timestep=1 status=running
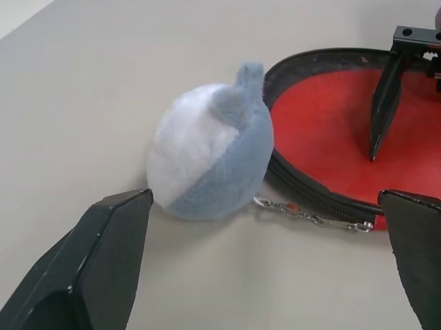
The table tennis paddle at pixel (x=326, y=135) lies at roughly 23.2 cm from the camera.
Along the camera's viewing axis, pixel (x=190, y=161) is 16.7 cm out.
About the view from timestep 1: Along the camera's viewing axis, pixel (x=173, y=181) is 17.3 cm out.
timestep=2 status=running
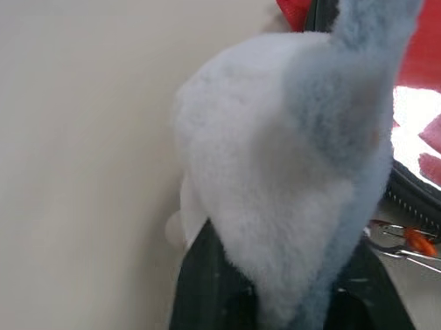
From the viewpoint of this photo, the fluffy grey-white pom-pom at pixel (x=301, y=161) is 5.8 cm away.
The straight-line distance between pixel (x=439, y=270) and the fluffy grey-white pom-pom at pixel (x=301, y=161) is 10.1 cm.
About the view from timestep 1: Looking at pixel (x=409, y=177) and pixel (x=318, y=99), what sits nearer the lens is pixel (x=409, y=177).
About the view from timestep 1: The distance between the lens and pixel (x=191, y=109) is 17.1 cm.
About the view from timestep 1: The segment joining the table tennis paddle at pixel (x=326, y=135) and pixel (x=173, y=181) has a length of 11.6 cm.
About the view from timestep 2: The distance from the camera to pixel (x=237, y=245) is 6.1 cm.
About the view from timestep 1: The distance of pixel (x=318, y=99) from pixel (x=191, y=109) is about 12.7 cm.
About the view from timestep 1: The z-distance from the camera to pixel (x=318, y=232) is 19.7 cm.
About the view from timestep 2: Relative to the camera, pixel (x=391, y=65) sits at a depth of 5.9 cm.
